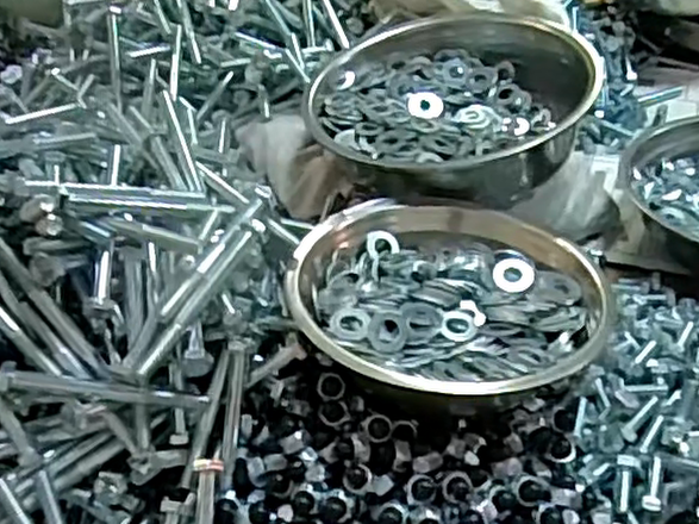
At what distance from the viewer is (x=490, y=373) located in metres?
0.416

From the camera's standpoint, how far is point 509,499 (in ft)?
1.362

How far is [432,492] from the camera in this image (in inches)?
16.52

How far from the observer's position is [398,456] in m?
0.428

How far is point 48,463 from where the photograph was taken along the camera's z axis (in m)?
0.433

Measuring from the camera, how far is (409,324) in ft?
1.474

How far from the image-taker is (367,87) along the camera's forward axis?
663mm

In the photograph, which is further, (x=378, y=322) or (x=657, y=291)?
(x=657, y=291)

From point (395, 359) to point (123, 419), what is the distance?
150 millimetres

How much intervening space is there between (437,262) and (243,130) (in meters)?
0.303

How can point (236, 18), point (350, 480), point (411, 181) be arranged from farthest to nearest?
point (236, 18) → point (411, 181) → point (350, 480)

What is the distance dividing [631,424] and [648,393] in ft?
0.076

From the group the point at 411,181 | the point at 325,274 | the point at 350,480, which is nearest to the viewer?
the point at 350,480

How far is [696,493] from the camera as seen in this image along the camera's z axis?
0.448 m

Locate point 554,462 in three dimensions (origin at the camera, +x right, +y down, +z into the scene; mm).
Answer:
(112, 110, 440)

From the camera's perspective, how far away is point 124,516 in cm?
44.3

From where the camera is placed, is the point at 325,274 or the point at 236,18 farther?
the point at 236,18

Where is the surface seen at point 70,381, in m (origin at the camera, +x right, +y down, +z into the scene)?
(-0.146, 0.063, 0.430)

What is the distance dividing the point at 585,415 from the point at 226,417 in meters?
0.207

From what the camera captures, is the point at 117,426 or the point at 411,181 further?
the point at 411,181

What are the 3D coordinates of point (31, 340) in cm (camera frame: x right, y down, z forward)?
(-16.9, 4.2, 43.7)

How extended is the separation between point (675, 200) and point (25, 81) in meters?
0.614

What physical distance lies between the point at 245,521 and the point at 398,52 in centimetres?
43.2
